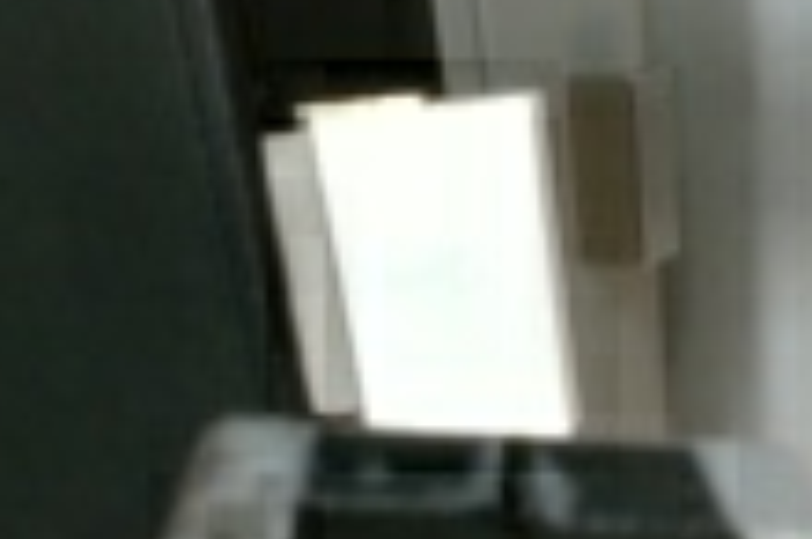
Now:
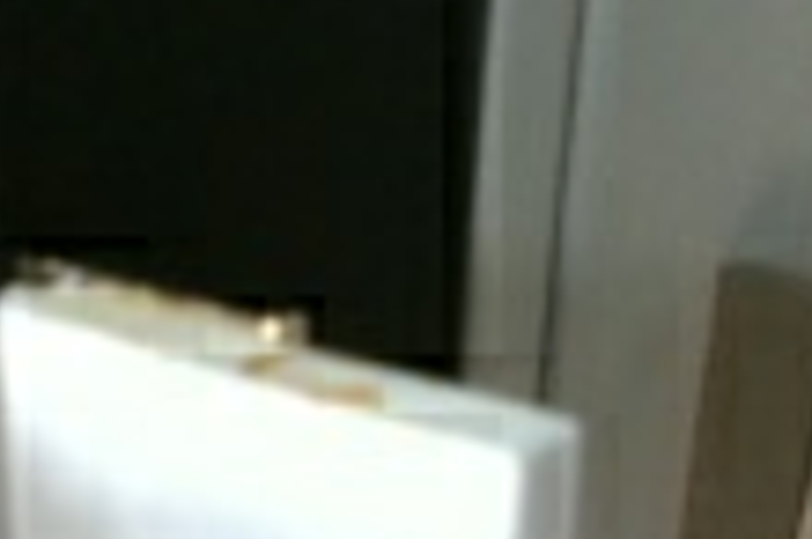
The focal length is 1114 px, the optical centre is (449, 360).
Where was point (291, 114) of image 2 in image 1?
[357, 31]
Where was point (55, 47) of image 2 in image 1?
[271, 20]
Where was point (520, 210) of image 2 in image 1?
[461, 62]
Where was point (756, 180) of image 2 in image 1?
[571, 26]
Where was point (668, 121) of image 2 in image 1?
[519, 2]
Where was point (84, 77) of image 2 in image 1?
[283, 30]
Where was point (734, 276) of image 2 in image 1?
[573, 81]
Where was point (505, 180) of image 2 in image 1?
[451, 47]
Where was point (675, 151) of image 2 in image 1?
[527, 17]
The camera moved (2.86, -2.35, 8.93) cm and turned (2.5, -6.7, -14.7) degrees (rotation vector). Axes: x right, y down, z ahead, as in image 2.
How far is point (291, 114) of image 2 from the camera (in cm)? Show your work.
Match in image 1: (357, 31)
Lens distortion: small
With the camera's turn undone = (357, 31) rotated by (-2.5, 6.7, 14.7) degrees = (566, 86)
Disparity in x = 566 − 291 = 275 px
Pixels from centre = 566 − 449 = 117 px
Depth = (focal length × move right − pixels from centre × move ahead) / disparity = (1114 × 2.86 − 117 × 8.93) / 275 = (3186.04 − 1044.81) / 275 = 2141.23 / 275 = 7.8 cm
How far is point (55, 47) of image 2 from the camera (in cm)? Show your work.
Match in image 1: (271, 20)
Lens distortion: small
With the camera's turn undone = (271, 20) rotated by (-2.5, 6.7, 14.7) degrees = (486, 57)
Disparity in x = 486 − 55 = 431 px
Pixels from centre = 486 − 449 = 37 px
Depth = (focal length × move right − pixels from centre × move ahead) / disparity = (1114 × 2.86 − 37 × 8.93) / 431 = (3186.04 − 330.41) / 431 = 2855.63 / 431 = 6.6 cm
